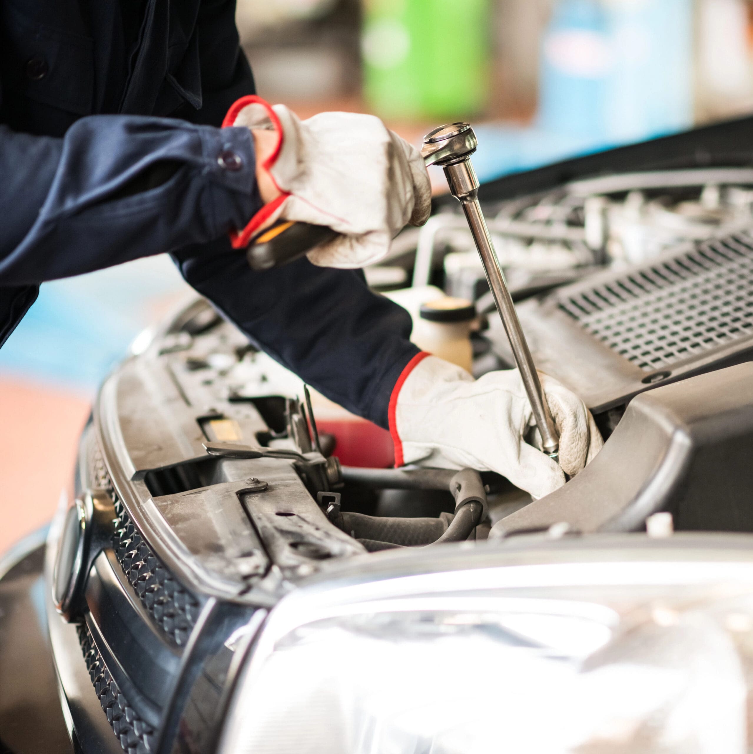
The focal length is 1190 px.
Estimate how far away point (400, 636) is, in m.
0.787
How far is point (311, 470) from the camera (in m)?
1.021
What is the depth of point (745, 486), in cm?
87.7
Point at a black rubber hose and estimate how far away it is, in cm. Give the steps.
Pixel: (422, 479)
Edges: (343, 479), (485, 504)
Span in the image = sqrt((485 - 343)^2 + (504 - 479)^2) = 144 px
True span ≈ 12.2 cm
Depth = focal length * true span / span in the image = 1190 * 12.2 / 144 = 100.8 cm
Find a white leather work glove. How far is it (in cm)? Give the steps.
Pixel: (486, 424)
Edges: (391, 402), (598, 450)
Span in the image = sqrt((598 - 391)^2 + (450 - 402)^2) = 212 px
True span ≈ 18.4 cm
Depth = focal length * true span / span in the image = 1190 * 18.4 / 212 = 103.3 cm
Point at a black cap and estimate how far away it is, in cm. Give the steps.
Pixel: (448, 310)
Edges: (420, 311), (475, 310)
Span in the image = sqrt((475 - 420)^2 + (311 - 310)^2) = 55 px
True span ≈ 5.6 cm
Depth = focal length * true span / span in the image = 1190 * 5.6 / 55 = 121.2 cm
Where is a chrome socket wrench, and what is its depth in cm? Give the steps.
Pixel: (466, 191)
Edges: (443, 127), (556, 458)
Span in the image = sqrt((556 - 443)^2 + (458 - 127)^2) = 350 px
True span ≈ 28.8 cm
Depth = focal length * true span / span in the image = 1190 * 28.8 / 350 = 97.9 cm
